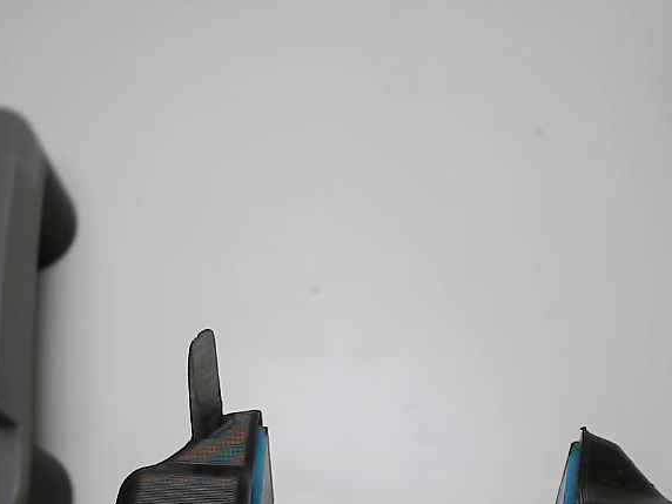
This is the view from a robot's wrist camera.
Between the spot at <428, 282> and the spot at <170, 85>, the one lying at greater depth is the spot at <170, 85>.
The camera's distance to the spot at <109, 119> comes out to 0.352 metres.
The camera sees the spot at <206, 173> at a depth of 0.337 metres.
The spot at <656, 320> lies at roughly 0.299 metres from the camera.
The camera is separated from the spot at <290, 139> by 0.343 metres.
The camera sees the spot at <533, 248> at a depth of 0.315 metres.
